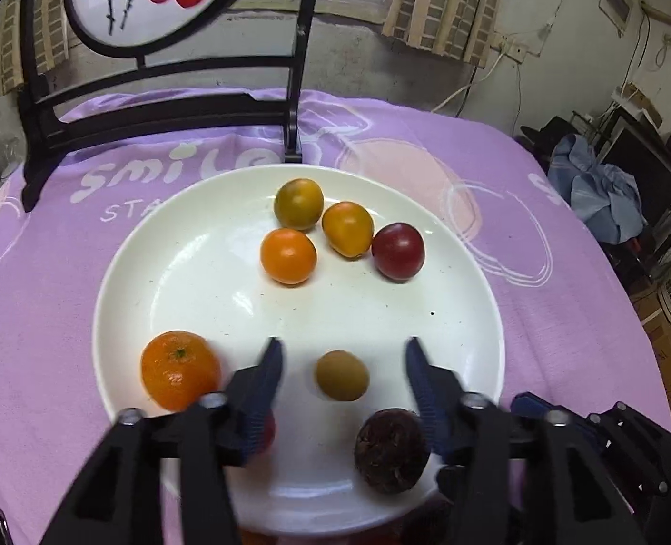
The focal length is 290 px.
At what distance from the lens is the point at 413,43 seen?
55.2 centimetres

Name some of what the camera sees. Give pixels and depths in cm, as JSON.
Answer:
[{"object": "plate", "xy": [157, 264], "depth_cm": 17.7}, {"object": "brown fruit", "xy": [341, 374], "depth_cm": 14.4}]

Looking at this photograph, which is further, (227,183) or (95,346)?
(227,183)

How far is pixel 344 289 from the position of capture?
203 millimetres

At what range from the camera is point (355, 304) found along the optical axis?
0.648 feet

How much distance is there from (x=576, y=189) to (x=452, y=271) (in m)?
0.894

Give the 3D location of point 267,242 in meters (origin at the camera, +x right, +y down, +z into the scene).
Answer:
(-0.043, -0.019, 0.180)

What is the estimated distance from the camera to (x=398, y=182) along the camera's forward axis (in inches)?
11.31

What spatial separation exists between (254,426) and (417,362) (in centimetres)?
6.0

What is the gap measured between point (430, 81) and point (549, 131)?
1.629ft

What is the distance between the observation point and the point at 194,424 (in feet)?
0.211

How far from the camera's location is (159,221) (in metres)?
0.181

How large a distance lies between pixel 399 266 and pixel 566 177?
976mm

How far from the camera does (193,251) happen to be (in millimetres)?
195

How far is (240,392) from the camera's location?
0.267ft

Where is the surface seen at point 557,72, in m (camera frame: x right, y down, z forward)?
(0.925, -0.847, 0.741)

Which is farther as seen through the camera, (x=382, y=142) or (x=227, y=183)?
(x=382, y=142)
